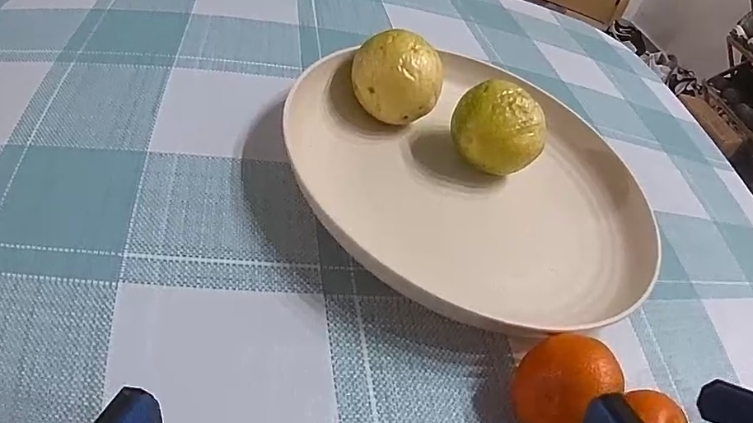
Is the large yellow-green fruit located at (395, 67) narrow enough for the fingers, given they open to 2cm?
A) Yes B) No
B
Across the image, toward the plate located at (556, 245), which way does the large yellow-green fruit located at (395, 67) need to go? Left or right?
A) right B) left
A
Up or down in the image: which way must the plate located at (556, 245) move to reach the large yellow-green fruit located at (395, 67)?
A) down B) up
B
